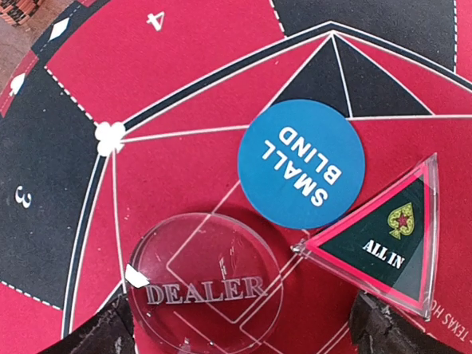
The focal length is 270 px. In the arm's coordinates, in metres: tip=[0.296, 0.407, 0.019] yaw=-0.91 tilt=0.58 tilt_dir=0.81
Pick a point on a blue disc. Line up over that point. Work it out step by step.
Blue disc: at (302, 156)
Going straight down, the gripper lands at: (245, 311)
Gap right in the image: about 0.023 m
Gap up in the image: about 0.059 m
Image right, in the arm's axes = (cos(yaw), sin(yaw)) = (cos(-0.91), sin(-0.91)) = (0.614, -0.790)
Image up, in the arm's axes = (-sin(yaw), cos(yaw)) = (0.790, 0.614)
Move = gap right * image right + gap up * image up = 0.023 * (0.614, -0.790) + 0.059 * (0.790, 0.614) = (0.061, 0.018) m
New position = tip + move = (0.296, 0.407) + (0.061, 0.018) = (0.357, 0.425) m
Distance to move = sqrt(0.061^2 + 0.018^2) = 0.064 m
Lined up before the move (within 0.02 m)? 0.064 >= 0.02, so no
